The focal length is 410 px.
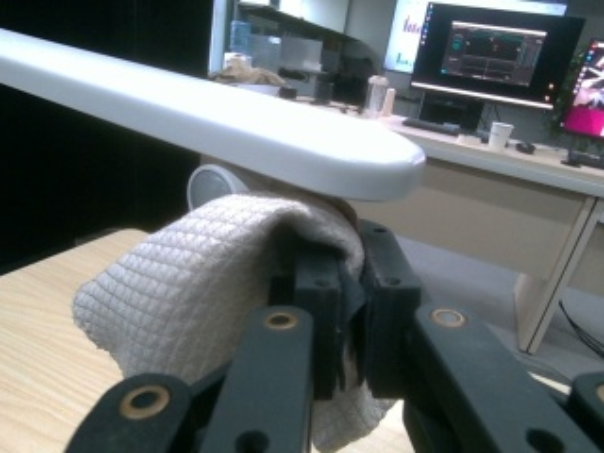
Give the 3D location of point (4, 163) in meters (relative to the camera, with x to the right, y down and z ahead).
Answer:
(-0.633, -0.135, 0.870)

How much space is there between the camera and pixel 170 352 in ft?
0.282

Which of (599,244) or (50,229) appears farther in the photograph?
(599,244)

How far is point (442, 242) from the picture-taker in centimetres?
167.2

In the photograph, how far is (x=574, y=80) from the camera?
1667 millimetres

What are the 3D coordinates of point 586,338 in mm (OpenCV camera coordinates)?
(1264, 500, 1808)

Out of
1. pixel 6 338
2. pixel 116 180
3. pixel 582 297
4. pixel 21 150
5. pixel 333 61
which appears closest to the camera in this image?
pixel 6 338

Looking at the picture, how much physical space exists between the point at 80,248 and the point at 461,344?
66.1 centimetres

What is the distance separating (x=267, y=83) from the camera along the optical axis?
206.8cm

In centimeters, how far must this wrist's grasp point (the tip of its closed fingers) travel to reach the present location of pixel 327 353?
4.1

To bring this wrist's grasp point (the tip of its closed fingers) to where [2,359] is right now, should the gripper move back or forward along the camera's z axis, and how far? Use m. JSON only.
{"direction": "forward", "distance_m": 0.291}

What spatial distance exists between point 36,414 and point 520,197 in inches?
61.32

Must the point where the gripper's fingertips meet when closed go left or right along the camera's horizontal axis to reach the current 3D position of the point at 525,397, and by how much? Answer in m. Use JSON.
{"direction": "right", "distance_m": 0.019}

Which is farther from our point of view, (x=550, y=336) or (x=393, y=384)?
(x=550, y=336)

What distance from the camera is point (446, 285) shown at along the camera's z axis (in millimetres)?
2087

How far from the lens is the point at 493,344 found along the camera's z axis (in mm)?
63

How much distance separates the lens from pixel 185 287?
8.3 centimetres

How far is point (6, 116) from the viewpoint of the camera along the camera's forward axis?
84.4 cm

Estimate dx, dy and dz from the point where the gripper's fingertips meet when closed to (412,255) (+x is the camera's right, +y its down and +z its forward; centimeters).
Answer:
(62.5, 16.2, 224.3)

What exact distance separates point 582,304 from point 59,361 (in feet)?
7.801

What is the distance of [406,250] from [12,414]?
2242 millimetres

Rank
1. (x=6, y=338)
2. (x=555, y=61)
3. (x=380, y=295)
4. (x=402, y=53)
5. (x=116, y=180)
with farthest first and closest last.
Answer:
1. (x=402, y=53)
2. (x=555, y=61)
3. (x=116, y=180)
4. (x=6, y=338)
5. (x=380, y=295)

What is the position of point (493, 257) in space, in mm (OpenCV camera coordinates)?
(757, 123, 1615)

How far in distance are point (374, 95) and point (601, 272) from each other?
1124 millimetres

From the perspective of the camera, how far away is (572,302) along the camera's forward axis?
2.078 metres

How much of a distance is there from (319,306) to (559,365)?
190.9 centimetres

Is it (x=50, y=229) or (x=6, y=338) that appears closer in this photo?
(x=6, y=338)
